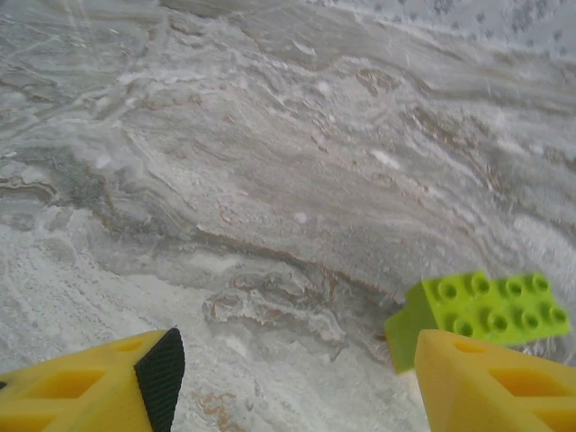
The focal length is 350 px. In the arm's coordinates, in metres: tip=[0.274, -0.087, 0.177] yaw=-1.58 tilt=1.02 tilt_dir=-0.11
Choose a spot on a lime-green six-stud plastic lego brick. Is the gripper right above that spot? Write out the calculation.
Lime-green six-stud plastic lego brick: at (487, 301)
Spot straight below the gripper: (255, 403)
Gap right in the picture ≈ 0.088 m
Gap up in the picture ≈ 0.030 m
Picture right, in the arm's axes = (cos(yaw), sin(yaw)) = (cos(-1.58), sin(-1.58)) = (-0.009, -1.000)
Picture up, in the arm's axes = (-sin(yaw), cos(yaw)) = (1.000, -0.009)
Move = gap right × picture right + gap up × picture up = 0.088 × (-0.009, -1.000) + 0.030 × (1.000, -0.009) = (0.029, -0.088) m
Target = tip + move = (0.274, -0.087) + (0.029, -0.088) = (0.303, -0.175) m
Distance to move = √(0.029² + (-0.088)²) = 0.093 m
Lined up (within 0.02 m)? 0.093 ≥ 0.02, so no
